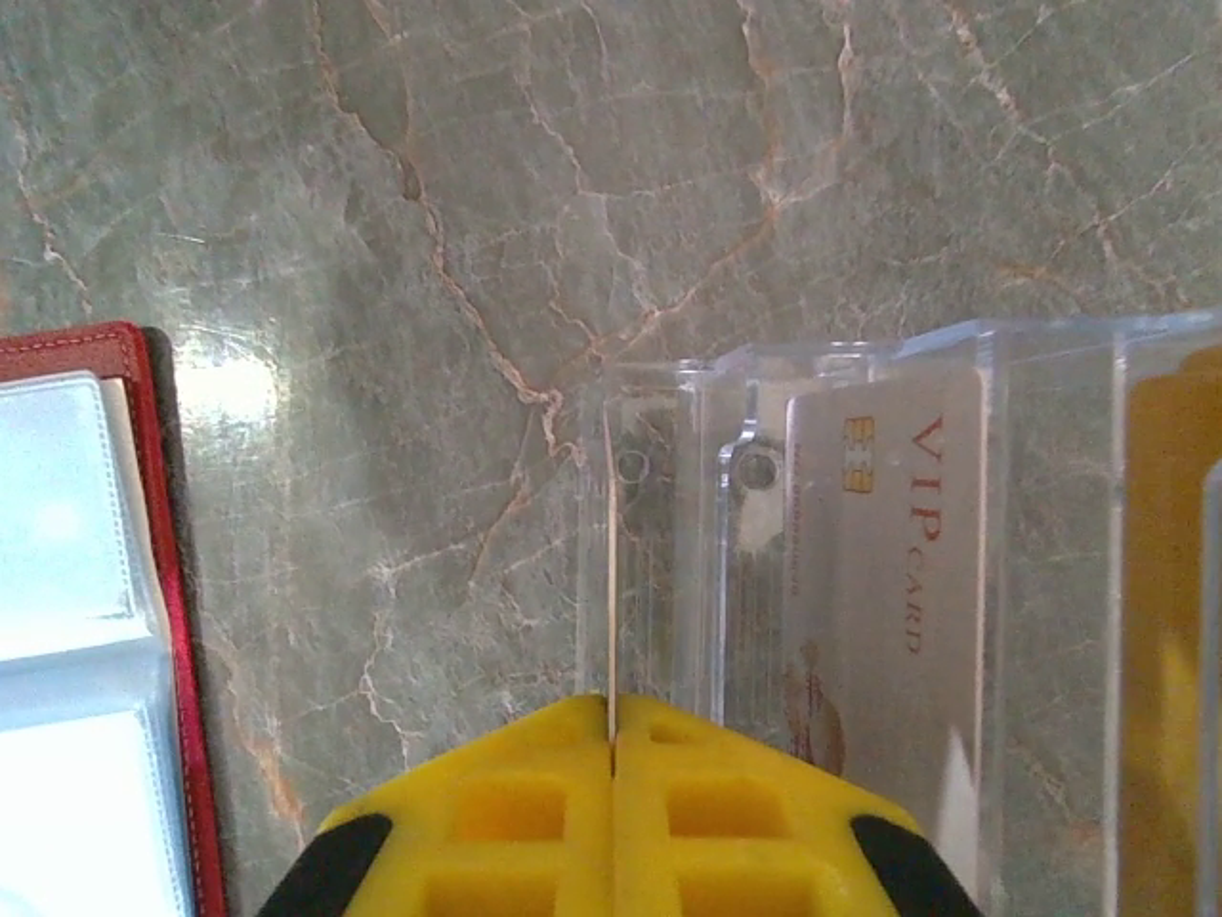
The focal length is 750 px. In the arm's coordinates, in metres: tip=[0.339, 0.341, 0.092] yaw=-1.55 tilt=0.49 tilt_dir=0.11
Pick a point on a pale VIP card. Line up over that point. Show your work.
Pale VIP card: at (888, 575)
Going straight down, the gripper lands at: (635, 624)
Error right in the picture ≈ 0.036 m
Error up in the picture ≈ 0.018 m
Picture right, in the arm's axes = (cos(yaw), sin(yaw)) = (cos(-1.55), sin(-1.55)) = (0.021, -1.000)
Picture up, in the arm's axes = (-sin(yaw), cos(yaw)) = (1.000, 0.021)
Move = error right * picture right + error up * picture up = 0.036 * (0.021, -1.000) + 0.018 * (1.000, 0.021) = (0.019, -0.036) m
Goal = tip + move = (0.339, 0.341) + (0.019, -0.036) = (0.358, 0.305) m
Distance to move = sqrt(0.019^2 + (-0.036)^2) = 0.041 m
Lined up before moving (within 0.02 m)? 0.041 >= 0.02, so no
